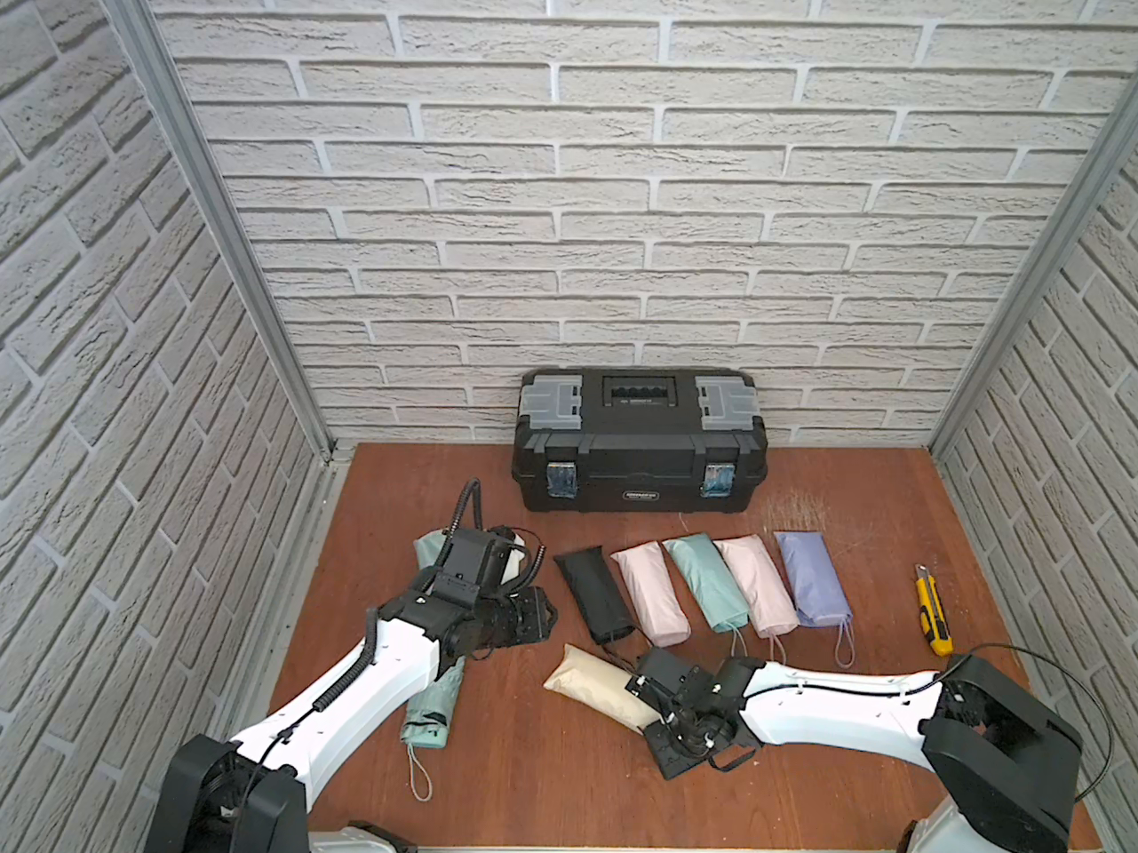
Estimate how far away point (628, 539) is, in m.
1.096
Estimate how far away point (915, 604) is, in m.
1.020
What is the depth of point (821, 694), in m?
0.559
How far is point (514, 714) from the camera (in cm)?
90.0
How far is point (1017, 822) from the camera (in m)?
0.444
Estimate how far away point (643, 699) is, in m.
0.711
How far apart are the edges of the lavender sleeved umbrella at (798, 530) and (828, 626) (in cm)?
17.1
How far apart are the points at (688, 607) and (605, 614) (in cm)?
13.6
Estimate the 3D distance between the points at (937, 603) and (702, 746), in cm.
55.9
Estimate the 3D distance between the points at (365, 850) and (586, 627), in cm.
44.9
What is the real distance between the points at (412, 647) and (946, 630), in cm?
80.2
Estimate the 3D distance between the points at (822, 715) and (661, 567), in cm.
49.0
